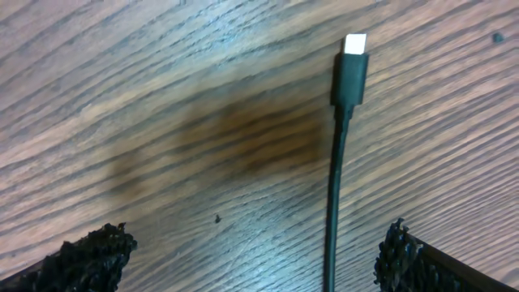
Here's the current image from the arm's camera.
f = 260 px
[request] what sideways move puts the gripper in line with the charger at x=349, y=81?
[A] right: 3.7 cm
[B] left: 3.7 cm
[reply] A
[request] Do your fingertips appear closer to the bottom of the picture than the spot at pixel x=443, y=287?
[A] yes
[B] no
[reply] B
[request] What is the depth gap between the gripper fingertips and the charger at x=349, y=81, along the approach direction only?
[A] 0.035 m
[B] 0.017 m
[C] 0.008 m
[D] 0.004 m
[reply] A
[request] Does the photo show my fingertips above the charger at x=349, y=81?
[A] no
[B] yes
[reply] A
